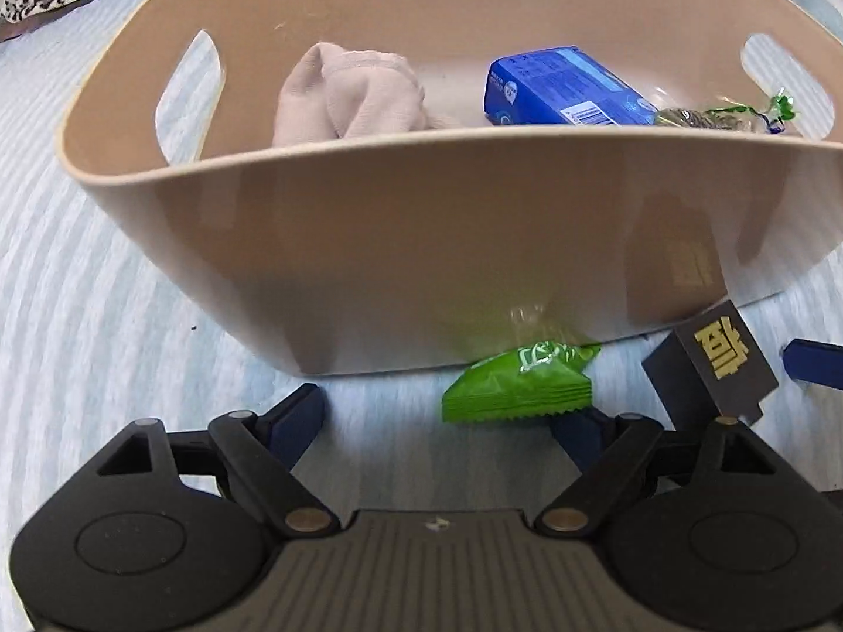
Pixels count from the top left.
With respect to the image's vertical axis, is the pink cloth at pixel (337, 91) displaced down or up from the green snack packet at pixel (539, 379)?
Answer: up
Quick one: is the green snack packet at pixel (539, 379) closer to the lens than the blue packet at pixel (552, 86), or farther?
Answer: closer
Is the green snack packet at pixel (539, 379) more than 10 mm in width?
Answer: Yes
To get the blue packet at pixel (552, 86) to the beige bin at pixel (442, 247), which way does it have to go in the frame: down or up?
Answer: down
